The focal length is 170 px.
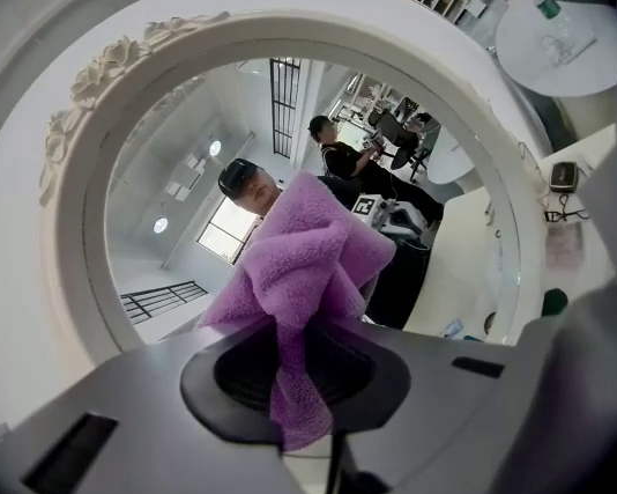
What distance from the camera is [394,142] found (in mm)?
2319

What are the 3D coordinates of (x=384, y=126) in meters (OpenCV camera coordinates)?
(1.232, -1.838, 2.271)

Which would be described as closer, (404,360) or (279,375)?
(404,360)

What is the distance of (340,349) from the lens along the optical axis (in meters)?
0.073

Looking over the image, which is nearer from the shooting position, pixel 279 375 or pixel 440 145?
pixel 279 375

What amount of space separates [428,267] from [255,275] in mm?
709

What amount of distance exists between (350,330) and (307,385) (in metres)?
0.058

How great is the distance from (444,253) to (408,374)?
0.675 metres

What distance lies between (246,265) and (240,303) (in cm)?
2.3

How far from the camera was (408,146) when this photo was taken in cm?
226.9

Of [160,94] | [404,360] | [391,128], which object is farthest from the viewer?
[391,128]

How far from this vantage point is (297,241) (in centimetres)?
9.5

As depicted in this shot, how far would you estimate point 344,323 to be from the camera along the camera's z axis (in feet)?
0.295

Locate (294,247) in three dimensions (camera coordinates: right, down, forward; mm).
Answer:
(-8, 0, 94)

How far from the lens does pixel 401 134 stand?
2227 millimetres

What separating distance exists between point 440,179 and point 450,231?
0.388 m

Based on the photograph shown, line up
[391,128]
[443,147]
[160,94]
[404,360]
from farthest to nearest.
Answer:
1. [391,128]
2. [443,147]
3. [160,94]
4. [404,360]

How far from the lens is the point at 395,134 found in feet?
7.390

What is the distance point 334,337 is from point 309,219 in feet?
0.207

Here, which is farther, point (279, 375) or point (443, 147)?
point (443, 147)

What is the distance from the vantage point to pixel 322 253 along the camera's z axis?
96 millimetres

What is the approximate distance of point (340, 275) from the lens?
102 millimetres

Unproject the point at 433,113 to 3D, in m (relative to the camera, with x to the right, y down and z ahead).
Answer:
(0.198, -0.194, 0.194)
